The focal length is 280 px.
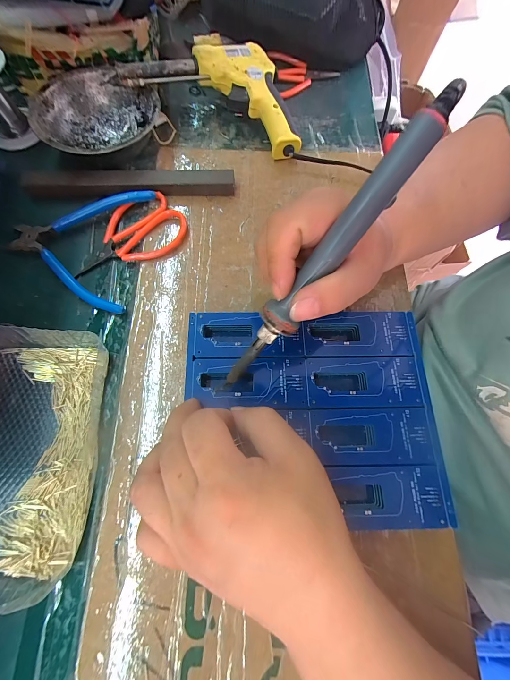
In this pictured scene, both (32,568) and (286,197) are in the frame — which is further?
(286,197)

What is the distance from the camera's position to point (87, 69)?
30.9cm

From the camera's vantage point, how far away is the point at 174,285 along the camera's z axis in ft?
0.882

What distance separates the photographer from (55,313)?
0.262m

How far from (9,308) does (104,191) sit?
0.489 feet

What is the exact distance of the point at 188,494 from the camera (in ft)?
0.457

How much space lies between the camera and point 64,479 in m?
0.211

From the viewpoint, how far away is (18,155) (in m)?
0.318

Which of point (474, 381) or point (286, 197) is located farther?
point (286, 197)

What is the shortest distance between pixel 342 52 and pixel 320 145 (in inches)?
5.98

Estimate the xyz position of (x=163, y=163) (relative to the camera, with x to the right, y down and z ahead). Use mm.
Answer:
(-105, -201, 322)

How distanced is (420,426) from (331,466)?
0.077 metres

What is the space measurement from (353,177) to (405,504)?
0.318 metres

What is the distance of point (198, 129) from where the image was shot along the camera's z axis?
33.8 centimetres

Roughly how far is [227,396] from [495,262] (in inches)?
12.37

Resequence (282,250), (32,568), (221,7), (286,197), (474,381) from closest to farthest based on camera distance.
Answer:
1. (282,250)
2. (32,568)
3. (474,381)
4. (286,197)
5. (221,7)

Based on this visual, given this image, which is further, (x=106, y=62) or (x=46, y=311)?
(x=106, y=62)

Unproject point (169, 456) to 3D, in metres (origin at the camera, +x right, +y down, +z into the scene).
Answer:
(-0.048, 0.065, 0.157)

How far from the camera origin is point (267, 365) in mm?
229

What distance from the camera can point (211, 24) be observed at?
0.377 m

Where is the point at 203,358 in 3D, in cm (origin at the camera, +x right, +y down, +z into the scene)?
(-4.2, 1.5, 23.0)

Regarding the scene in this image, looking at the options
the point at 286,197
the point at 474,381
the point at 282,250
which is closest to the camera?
the point at 282,250

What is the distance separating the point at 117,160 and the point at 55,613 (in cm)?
40.4
